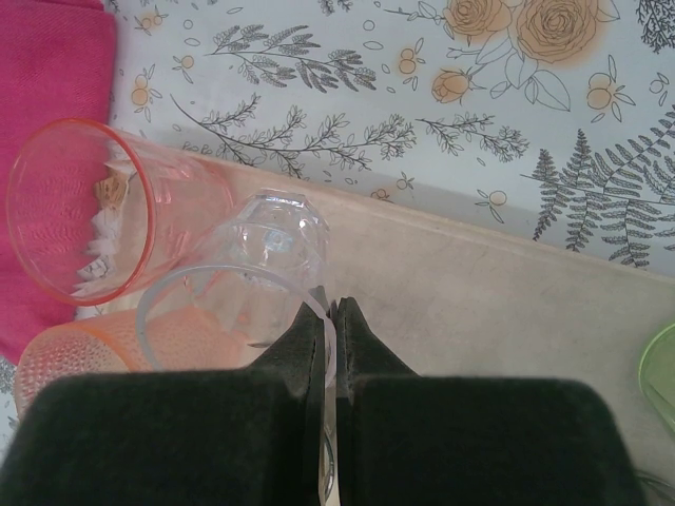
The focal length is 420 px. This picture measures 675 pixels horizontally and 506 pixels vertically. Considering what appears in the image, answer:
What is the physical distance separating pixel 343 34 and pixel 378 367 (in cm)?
21.1

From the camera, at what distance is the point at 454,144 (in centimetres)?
22.5

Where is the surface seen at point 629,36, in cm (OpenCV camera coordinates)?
(13.9, -10.4, 19.8)

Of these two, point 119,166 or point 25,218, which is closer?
point 25,218

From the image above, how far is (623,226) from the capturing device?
20.7 centimetres

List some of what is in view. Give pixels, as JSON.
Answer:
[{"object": "clear glass", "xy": [264, 248]}]

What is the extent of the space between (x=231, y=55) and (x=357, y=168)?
0.351ft

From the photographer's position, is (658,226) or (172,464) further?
(658,226)

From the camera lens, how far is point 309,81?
24.3 cm

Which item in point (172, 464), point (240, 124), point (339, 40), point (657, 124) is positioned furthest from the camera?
point (240, 124)

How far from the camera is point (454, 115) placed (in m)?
0.224

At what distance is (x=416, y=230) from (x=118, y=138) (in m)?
0.152

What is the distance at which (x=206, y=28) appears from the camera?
0.257 m

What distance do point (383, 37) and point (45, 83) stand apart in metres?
0.216

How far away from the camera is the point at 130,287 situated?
0.181m

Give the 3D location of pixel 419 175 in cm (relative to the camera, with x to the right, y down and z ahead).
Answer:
(4.4, -4.2, 23.2)

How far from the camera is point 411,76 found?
227 millimetres

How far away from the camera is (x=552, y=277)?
0.215 metres
